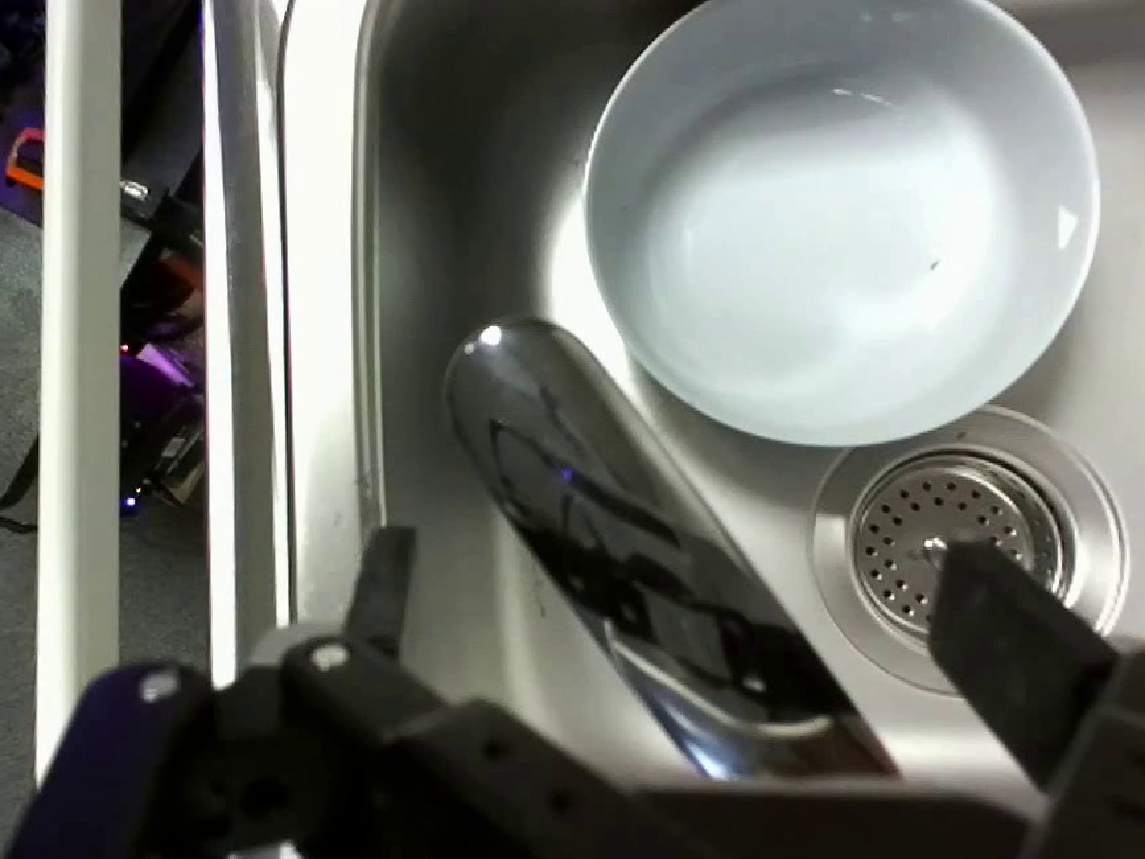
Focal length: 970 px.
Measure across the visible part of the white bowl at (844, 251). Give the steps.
True size ≈ 17.6 cm
Edge pixels: (587, 224), (1098, 224)
Size in pixels = 1098 - 587 = 511 px
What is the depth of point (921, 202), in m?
0.401
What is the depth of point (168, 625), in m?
1.289
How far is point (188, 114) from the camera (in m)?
0.502
